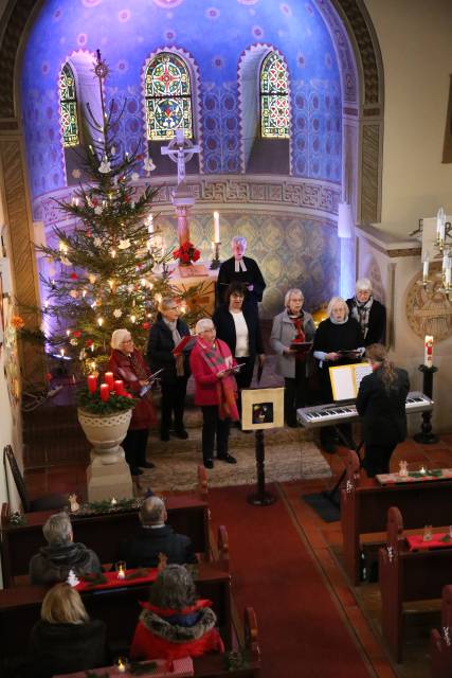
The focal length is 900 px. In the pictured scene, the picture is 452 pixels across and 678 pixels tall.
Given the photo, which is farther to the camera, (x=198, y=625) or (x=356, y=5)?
(x=356, y=5)

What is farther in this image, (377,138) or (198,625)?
(377,138)

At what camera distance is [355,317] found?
32.1 feet

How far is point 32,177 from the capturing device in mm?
12359

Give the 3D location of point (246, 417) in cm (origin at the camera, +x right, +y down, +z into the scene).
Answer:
(18, 72, 815)

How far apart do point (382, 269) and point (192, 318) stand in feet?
7.24

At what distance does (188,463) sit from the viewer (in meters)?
9.33

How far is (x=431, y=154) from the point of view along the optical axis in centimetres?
1055

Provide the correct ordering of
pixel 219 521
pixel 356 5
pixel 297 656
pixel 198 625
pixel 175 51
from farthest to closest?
pixel 175 51 > pixel 356 5 > pixel 219 521 > pixel 297 656 > pixel 198 625

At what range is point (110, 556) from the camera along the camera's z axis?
6.72 m

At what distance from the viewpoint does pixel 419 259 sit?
32.3 feet

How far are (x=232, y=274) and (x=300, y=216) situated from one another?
134 inches

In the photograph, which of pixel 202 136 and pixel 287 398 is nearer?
pixel 287 398

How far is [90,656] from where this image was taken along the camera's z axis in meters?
4.48

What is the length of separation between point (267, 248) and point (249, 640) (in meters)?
9.60

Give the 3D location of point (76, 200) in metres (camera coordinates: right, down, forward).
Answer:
(-1.58, -1.46, 9.51)

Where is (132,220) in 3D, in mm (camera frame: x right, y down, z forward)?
(-968, -1226, 9336)

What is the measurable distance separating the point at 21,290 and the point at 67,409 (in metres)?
1.41

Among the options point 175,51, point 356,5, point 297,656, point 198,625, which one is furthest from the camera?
point 175,51

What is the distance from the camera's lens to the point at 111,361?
8.40m

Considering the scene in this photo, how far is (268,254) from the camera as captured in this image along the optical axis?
13.7 metres

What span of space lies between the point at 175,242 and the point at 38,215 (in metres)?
2.18

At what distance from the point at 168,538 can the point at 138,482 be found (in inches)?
131
